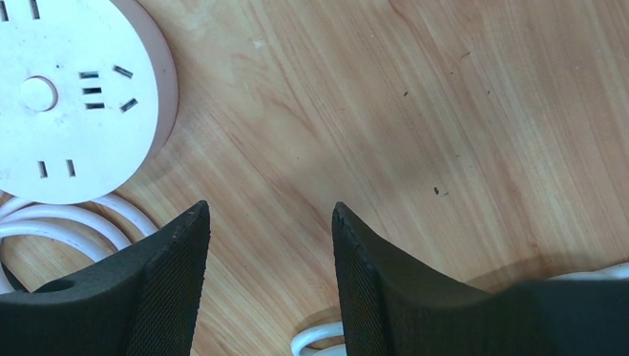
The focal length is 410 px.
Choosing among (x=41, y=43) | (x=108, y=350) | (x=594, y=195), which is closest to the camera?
(x=108, y=350)

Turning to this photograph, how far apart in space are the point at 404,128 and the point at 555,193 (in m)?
0.087

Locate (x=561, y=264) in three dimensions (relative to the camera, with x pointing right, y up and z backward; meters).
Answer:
(0.134, -0.047, -0.234)

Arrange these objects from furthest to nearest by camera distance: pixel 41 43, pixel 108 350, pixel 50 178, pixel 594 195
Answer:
pixel 594 195
pixel 50 178
pixel 41 43
pixel 108 350

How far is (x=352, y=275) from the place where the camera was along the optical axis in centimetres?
9.8

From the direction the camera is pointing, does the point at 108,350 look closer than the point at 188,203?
Yes

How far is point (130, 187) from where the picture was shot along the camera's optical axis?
0.207 m

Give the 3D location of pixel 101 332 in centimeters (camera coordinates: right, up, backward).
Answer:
(-3.2, -2.3, -6.0)

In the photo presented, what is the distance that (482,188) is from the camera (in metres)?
0.215

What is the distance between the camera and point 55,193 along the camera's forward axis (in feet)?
0.575

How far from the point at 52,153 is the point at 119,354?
13.6cm

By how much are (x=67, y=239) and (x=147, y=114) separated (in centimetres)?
8.7

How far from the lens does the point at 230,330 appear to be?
24.2 centimetres

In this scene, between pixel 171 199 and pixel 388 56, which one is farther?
pixel 171 199

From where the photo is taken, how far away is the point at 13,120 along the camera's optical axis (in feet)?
0.533

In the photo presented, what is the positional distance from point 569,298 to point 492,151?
7.38 inches

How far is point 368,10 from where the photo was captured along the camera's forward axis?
18.1 centimetres

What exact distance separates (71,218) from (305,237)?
122 millimetres

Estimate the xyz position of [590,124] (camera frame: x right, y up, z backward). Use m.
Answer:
(0.133, 0.026, -0.206)

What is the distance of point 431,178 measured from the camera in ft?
0.696

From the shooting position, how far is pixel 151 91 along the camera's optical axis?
0.528ft

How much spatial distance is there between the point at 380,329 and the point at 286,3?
0.151 metres

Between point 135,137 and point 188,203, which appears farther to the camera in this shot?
point 188,203
